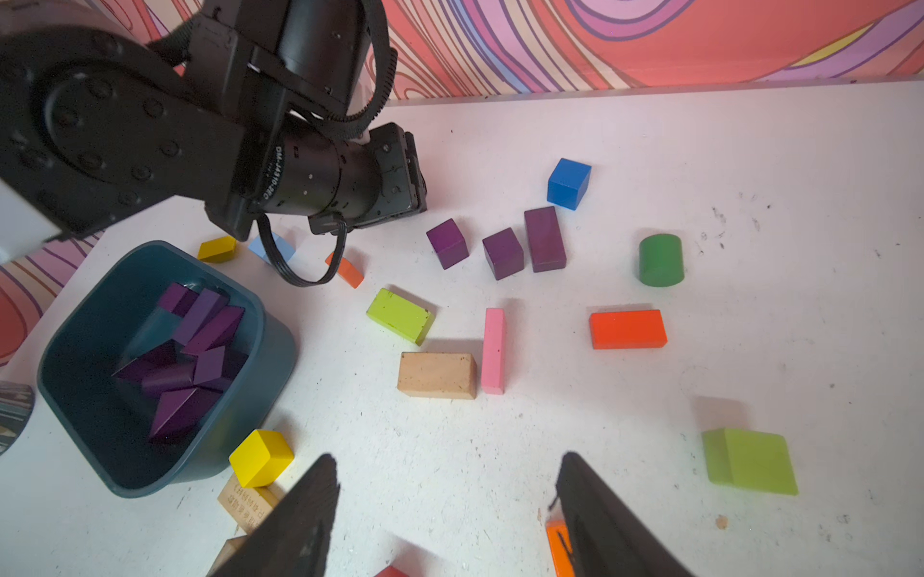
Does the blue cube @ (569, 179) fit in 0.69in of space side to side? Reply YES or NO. NO
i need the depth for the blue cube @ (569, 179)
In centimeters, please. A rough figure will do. around 31cm
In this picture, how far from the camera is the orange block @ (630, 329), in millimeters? around 255mm
